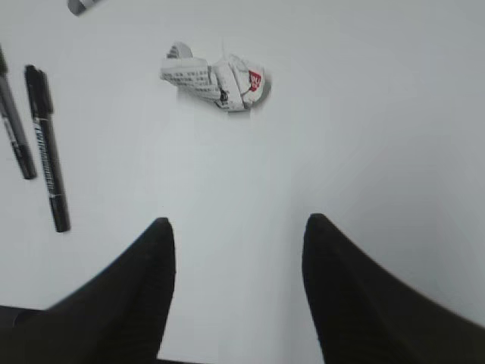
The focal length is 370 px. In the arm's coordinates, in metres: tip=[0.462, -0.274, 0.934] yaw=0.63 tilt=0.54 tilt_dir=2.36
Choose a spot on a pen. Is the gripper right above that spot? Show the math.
Pen: at (38, 90)
Going straight down, the gripper lands at: (257, 224)
Gap right in the image ~ -0.170 m
Gap up in the image ~ 0.106 m
Image right, in the arm's axes = (cos(yaw), sin(yaw)) = (cos(0.63), sin(0.63)) = (0.808, 0.589)
Image up, in the arm's axes = (-sin(yaw), cos(yaw)) = (-0.589, 0.808)
Move = gap right * image right + gap up * image up = -0.170 * (0.808, 0.589) + 0.106 * (-0.589, 0.808) = (-0.200, -0.014) m
Target = tip + move = (0.462, -0.274) + (-0.200, -0.014) = (0.262, -0.288) m
Distance to move = sqrt((-0.200)**2 + (-0.014)**2) = 0.200 m
Lined up (within 0.02 m)? 0.200 >= 0.02, so no
